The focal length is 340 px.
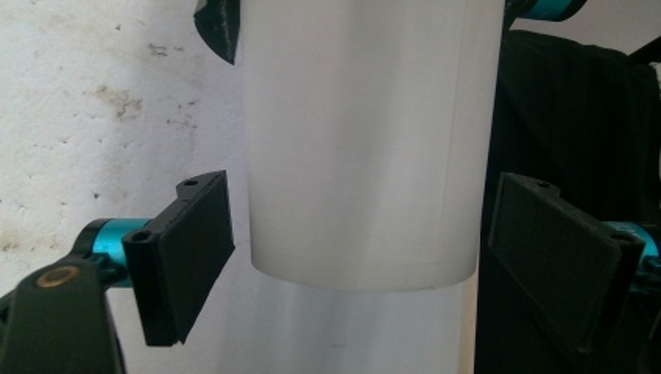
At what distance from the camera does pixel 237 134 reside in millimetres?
163

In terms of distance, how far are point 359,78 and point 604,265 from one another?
0.197ft

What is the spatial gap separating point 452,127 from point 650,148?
37.3 centimetres

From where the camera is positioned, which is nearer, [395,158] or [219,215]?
[395,158]

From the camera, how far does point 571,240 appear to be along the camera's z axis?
0.073 m

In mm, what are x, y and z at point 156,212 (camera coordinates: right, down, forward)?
(-80, 12, 155)

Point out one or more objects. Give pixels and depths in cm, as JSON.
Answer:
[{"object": "cup", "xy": [362, 141], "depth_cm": 6.9}, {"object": "dark mass", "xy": [569, 117], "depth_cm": 31.8}]

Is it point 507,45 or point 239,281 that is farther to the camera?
point 507,45

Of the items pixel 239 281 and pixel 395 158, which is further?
pixel 239 281

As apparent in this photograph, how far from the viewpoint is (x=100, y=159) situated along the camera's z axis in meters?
0.153

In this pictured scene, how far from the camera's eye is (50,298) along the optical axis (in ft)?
0.191

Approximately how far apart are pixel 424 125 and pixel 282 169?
37mm

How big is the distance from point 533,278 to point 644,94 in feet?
1.207

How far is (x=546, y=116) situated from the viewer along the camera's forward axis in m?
0.317

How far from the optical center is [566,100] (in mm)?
320

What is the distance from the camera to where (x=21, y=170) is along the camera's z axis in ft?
0.484

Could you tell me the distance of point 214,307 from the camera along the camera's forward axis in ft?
0.507

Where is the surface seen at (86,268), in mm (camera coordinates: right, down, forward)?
(-48, 16, 66)
